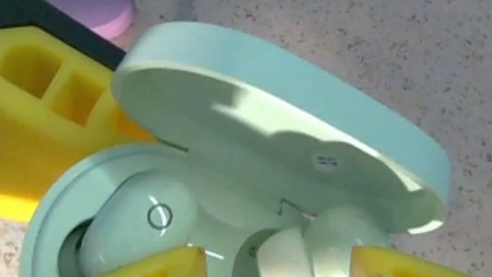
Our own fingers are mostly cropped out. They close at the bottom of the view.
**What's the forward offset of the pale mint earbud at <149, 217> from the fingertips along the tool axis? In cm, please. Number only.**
0.6

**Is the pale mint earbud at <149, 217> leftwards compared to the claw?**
yes

